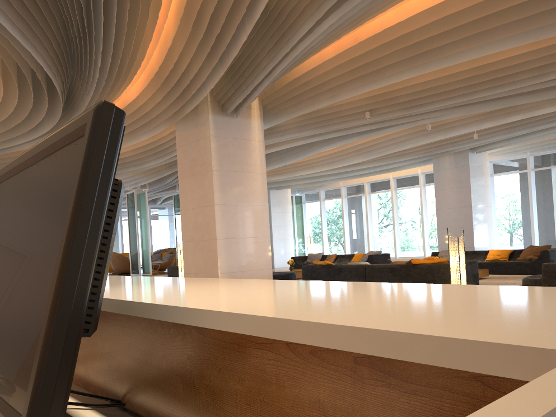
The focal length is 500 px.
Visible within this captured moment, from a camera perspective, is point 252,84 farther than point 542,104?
No

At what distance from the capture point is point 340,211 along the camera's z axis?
22677 mm

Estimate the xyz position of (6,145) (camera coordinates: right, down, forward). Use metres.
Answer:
(-5.76, -1.34, 10.85)

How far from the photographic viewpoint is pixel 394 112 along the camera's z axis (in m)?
9.97

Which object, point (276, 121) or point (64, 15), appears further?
point (276, 121)

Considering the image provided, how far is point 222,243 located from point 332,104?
3.67m

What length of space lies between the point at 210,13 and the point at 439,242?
12.1 metres

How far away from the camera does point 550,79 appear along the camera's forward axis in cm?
843

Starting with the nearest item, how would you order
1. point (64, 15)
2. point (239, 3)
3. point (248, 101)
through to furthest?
point (239, 3) < point (64, 15) < point (248, 101)

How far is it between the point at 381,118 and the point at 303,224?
14.3 meters

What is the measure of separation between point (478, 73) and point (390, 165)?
29.6 feet

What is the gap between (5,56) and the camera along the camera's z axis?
692 centimetres

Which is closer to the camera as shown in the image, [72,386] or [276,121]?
[72,386]

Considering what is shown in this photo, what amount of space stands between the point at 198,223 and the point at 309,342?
9.16m

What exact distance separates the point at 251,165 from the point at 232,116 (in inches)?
38.8

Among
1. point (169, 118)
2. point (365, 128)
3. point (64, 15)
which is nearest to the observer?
point (64, 15)

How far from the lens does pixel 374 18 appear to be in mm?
6736

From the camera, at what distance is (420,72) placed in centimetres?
750

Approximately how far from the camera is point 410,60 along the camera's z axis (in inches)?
292

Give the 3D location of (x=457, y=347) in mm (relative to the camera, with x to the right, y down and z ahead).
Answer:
(114, 88, 307)

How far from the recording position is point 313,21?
559cm

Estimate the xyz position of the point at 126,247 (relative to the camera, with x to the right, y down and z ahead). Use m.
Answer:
(-7.83, 2.01, 25.81)

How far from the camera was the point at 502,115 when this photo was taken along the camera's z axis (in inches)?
436
